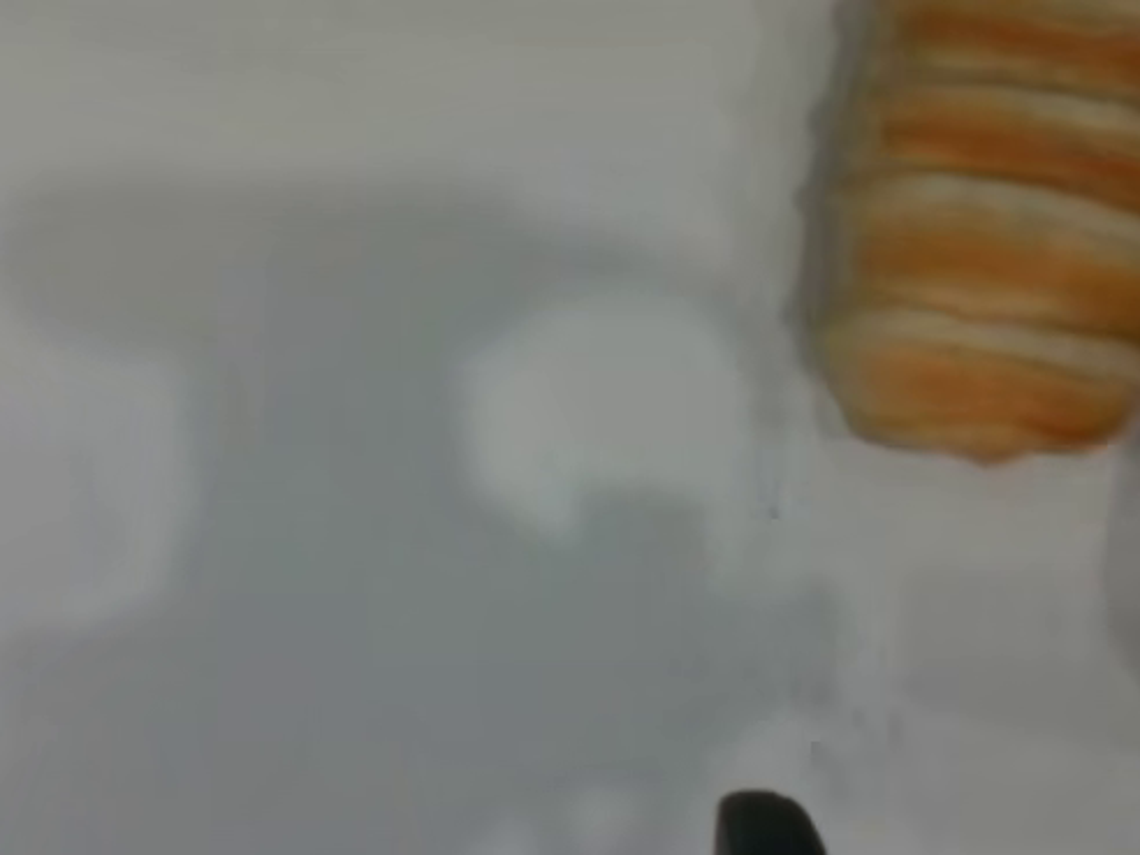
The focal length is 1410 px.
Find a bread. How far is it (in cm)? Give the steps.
Location: (923, 381)
Opposite edges: (830, 368), (1131, 412)
Apparent span = sqrt((1131 - 830)**2 + (412 - 368)**2) = 304 px
Real span ~ 5.2 cm
Depth = focal length * real span / apparent span = 1410 * 5.2 / 304 = 24.1 cm
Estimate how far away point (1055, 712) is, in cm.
29.0
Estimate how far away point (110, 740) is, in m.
0.259
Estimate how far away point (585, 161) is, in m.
0.265
